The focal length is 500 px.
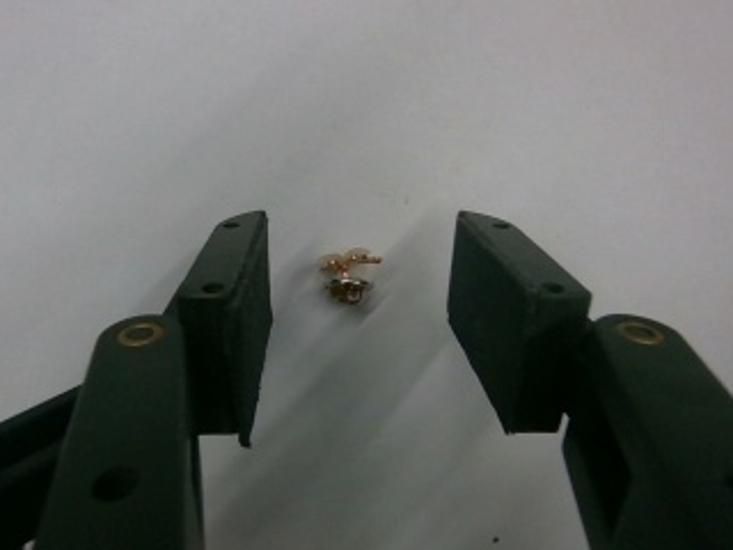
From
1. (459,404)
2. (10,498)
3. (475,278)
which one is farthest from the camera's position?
(459,404)

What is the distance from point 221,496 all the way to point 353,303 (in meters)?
0.051

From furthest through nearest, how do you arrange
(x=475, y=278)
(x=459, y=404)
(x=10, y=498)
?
(x=459, y=404) → (x=475, y=278) → (x=10, y=498)

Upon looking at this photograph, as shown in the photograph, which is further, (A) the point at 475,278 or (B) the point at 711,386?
(A) the point at 475,278

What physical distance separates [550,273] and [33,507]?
77 mm

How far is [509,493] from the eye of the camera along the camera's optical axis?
11.0cm

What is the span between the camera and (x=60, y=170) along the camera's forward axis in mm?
115

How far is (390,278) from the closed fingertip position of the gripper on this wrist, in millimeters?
6

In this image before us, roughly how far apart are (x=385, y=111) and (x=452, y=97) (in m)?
0.017

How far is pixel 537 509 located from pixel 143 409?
9.0 centimetres

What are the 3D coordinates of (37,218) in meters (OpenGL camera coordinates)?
(-0.079, 0.013, -0.113)

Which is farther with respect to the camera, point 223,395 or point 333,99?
point 333,99

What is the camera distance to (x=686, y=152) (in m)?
0.127

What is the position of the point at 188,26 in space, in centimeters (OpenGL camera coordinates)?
(-4.6, 6.4, -12.4)

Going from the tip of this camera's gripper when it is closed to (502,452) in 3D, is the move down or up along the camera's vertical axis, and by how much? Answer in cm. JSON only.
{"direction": "down", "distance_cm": 3.7}

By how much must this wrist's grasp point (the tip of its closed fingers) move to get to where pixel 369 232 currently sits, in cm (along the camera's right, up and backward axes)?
(0.0, 1.2, -0.6)

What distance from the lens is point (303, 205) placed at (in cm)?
11.8

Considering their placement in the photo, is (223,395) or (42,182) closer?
(223,395)

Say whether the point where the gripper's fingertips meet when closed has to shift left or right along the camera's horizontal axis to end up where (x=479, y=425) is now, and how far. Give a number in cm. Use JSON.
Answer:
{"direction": "right", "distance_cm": 2.4}

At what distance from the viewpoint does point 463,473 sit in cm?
11.0

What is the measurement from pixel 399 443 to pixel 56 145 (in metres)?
0.108

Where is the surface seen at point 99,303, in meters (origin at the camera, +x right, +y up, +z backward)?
(-0.062, -0.007, -0.110)

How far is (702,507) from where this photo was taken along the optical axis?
49 millimetres

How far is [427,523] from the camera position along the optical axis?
4.22 inches

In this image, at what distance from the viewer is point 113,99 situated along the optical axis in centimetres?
11.9

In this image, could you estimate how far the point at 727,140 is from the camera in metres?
0.128

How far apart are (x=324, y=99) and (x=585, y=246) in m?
0.072
